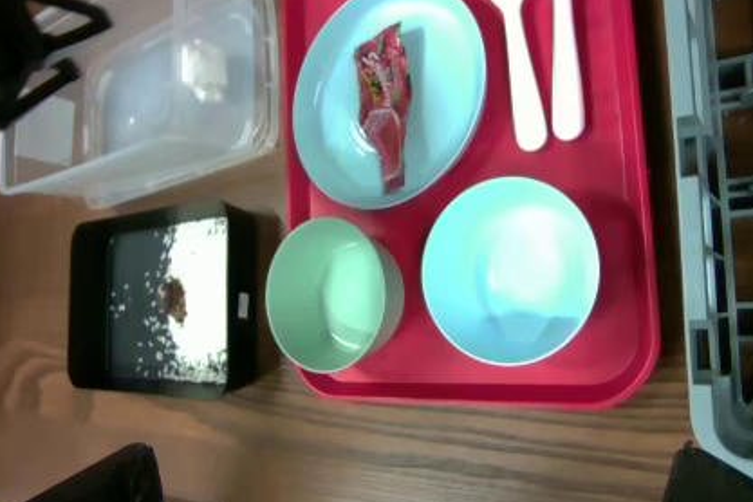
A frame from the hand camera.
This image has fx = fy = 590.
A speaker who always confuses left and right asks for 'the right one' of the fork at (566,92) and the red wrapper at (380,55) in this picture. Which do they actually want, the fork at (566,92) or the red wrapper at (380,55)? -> the red wrapper
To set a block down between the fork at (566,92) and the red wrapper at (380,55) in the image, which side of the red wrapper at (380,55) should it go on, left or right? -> right
